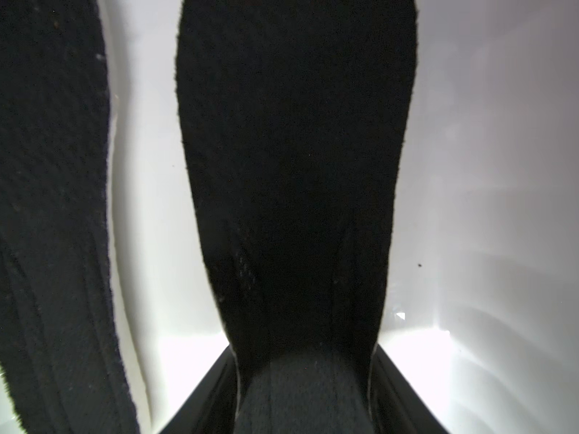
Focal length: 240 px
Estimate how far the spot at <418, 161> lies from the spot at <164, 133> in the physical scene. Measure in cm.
9.3 centimetres
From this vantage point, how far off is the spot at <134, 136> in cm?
9.0 centimetres
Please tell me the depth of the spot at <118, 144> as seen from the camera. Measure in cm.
9.0 centimetres
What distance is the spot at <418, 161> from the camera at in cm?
8.8 centimetres
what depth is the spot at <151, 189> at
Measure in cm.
9.4 centimetres
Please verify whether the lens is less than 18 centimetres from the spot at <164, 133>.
Yes
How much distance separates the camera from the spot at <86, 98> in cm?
8.5 centimetres
